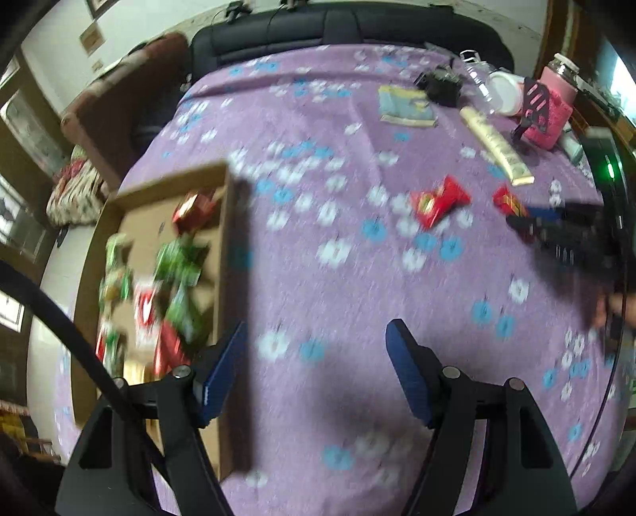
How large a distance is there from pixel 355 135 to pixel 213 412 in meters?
0.305

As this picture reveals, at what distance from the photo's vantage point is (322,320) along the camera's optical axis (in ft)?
0.616

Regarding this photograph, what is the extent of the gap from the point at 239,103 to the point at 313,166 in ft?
0.737

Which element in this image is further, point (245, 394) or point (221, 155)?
point (221, 155)

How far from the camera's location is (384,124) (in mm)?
281

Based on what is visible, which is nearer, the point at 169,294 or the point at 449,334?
the point at 449,334

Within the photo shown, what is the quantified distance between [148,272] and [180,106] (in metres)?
0.373

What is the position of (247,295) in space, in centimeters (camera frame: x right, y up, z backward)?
(-5.8, -2.9, -20.3)

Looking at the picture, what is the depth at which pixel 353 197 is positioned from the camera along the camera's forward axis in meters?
0.231

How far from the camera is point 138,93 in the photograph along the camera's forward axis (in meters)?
0.793

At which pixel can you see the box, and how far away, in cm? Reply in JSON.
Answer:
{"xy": [167, 278], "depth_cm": 18.7}

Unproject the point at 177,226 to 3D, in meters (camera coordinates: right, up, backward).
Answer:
(-0.137, 0.035, -0.213)

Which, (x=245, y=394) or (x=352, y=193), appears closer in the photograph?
(x=245, y=394)

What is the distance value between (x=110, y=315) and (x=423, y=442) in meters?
0.335

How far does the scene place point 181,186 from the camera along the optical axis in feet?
0.814

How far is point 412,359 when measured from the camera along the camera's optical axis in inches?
3.22

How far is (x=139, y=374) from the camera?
0.164 meters

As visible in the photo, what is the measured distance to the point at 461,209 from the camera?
0.214m
